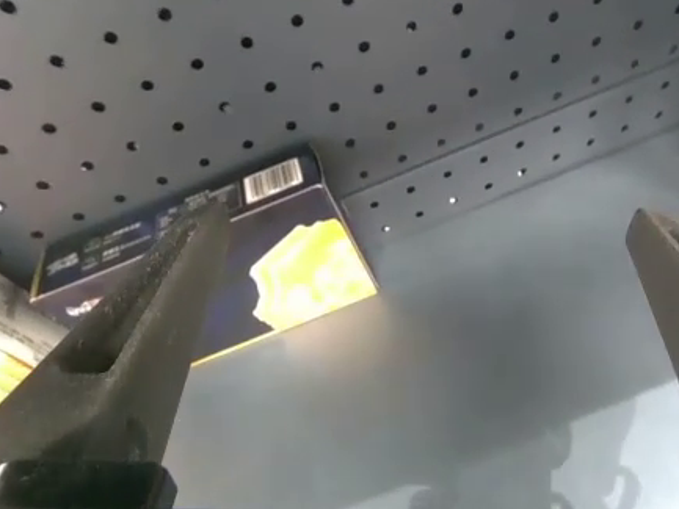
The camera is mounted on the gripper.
Operator: Is it the case that pixel column 54, row 226 lies farther from the camera than pixel column 406, row 33? (Y/N)
Robot: Y
Operator: hey which is further back, pixel column 403, row 174 or pixel column 141, row 129
Robot: Pixel column 403, row 174 lies farther out.
Operator: Seen from the camera, which is farther off, pixel column 468, row 83 or pixel column 18, row 18?
Robot: Pixel column 468, row 83 sits farther back.
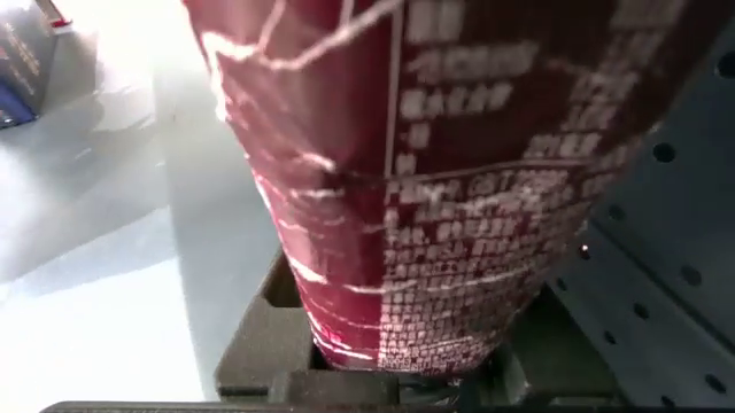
Operator: Is it the case that pixel column 57, row 20 lies farther from the camera than pixel column 167, row 270? (Y/N)
Robot: Y
Operator: hey which is further back, pixel column 82, row 44 or pixel column 113, row 213
Robot: Pixel column 82, row 44 lies farther out.
Operator: Seen from the camera, which is farther off, pixel column 195, row 70 or pixel column 145, row 194?
Robot: Pixel column 195, row 70 sits farther back.
